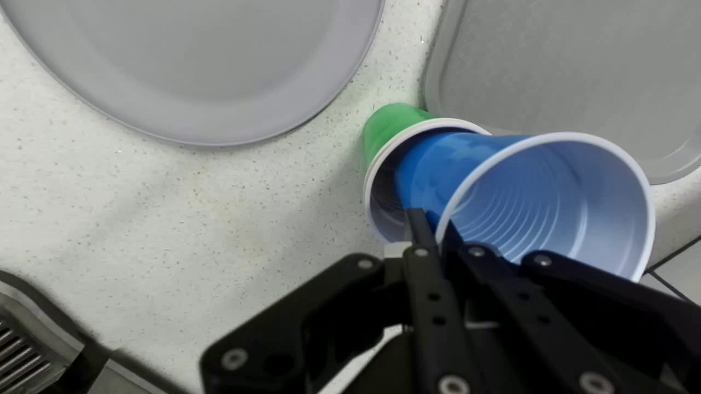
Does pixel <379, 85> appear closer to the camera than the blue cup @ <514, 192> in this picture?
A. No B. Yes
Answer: A
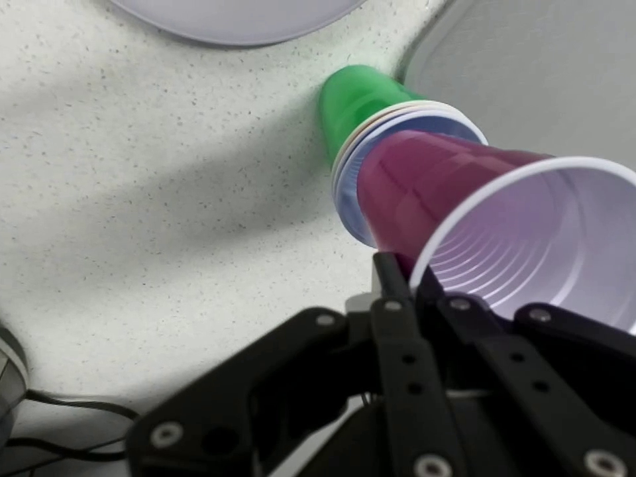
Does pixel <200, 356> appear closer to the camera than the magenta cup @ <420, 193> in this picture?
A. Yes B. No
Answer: B
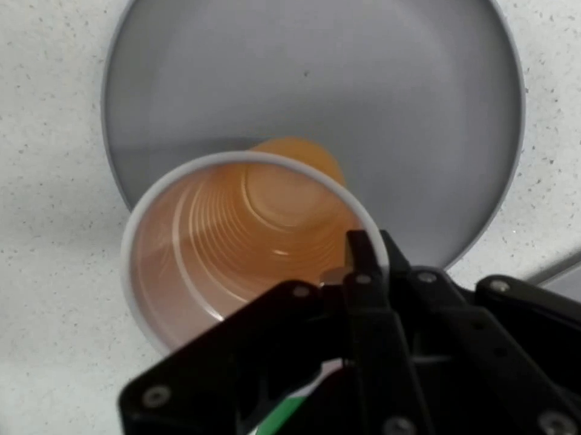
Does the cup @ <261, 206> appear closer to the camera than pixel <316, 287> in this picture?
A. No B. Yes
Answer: A
